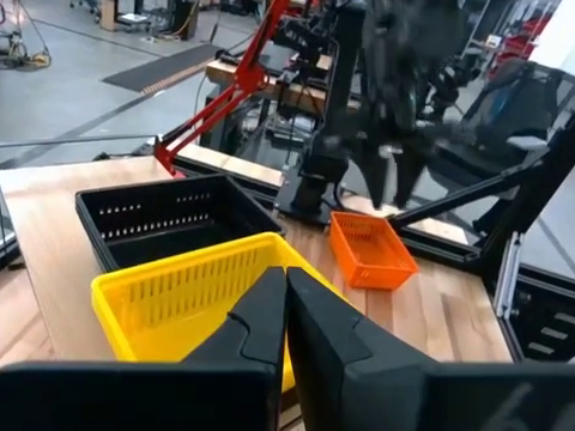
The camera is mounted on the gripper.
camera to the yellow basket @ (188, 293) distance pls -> 28.7 centimeters
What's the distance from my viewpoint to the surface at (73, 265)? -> 33.3 centimeters
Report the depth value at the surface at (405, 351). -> 6.3 centimeters
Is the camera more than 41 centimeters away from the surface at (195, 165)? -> yes
